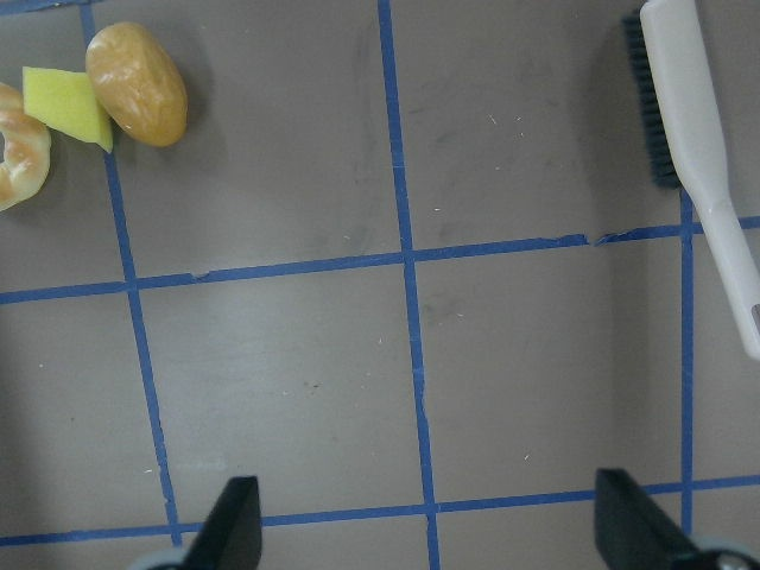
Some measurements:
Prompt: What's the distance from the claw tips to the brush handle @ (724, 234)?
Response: 35 centimetres

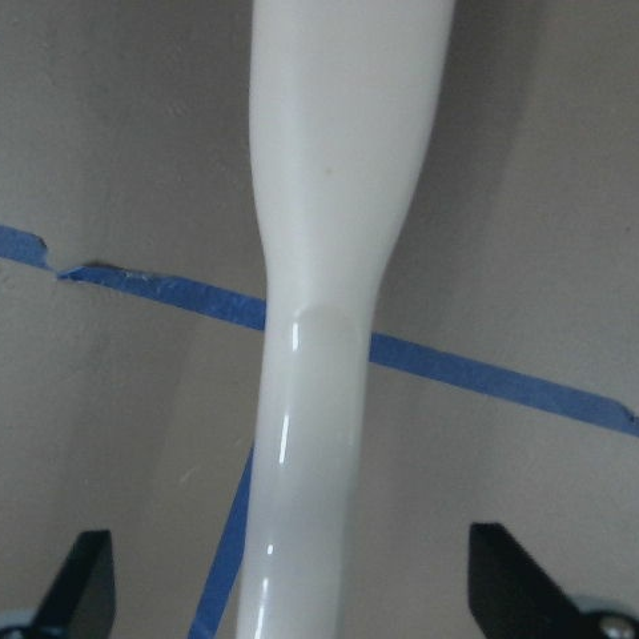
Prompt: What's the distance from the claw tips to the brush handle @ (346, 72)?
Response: 11 centimetres

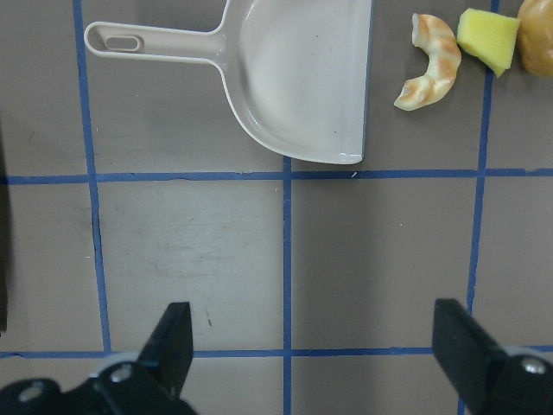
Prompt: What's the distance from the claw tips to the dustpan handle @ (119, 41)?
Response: 37 centimetres

